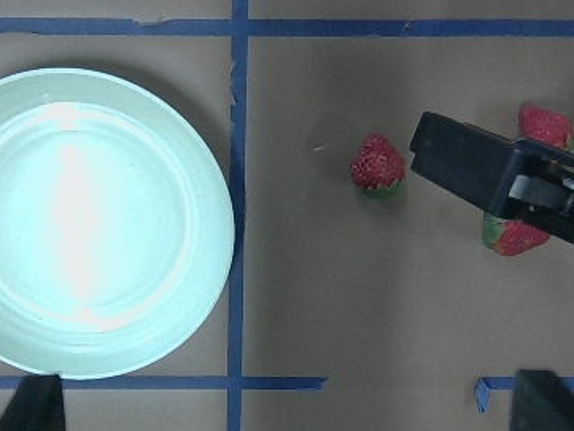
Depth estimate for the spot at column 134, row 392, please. approximately 50.5 cm
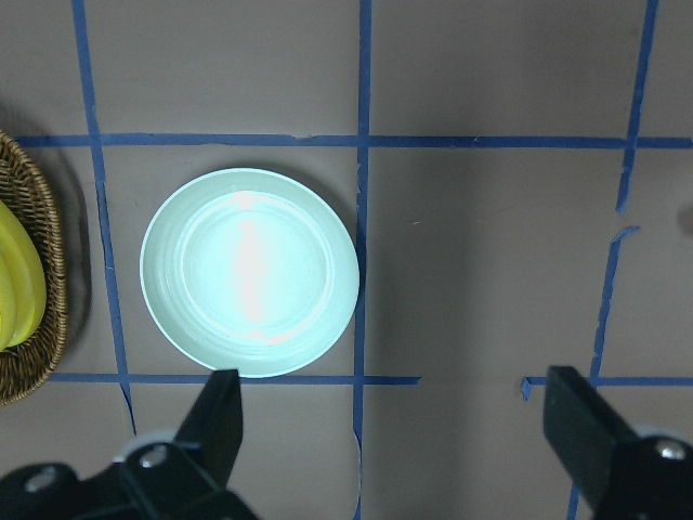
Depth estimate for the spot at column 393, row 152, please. approximately 45.1 cm
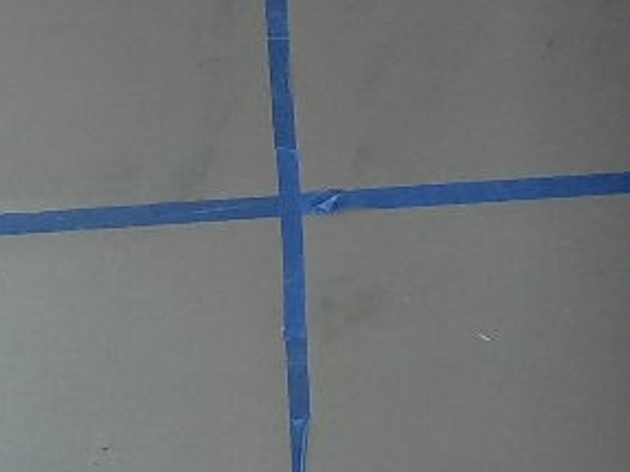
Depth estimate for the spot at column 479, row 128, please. approximately 48.0 cm
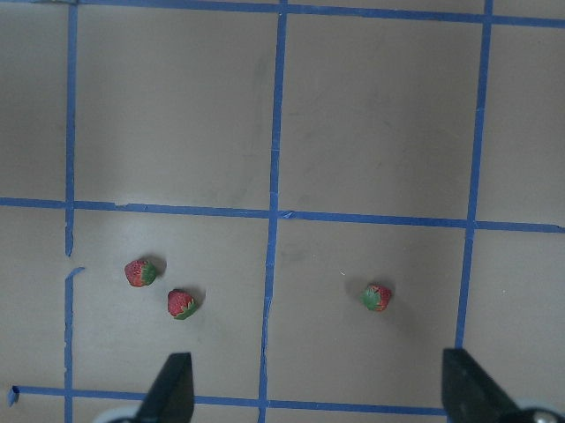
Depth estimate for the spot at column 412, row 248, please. approximately 49.3 cm
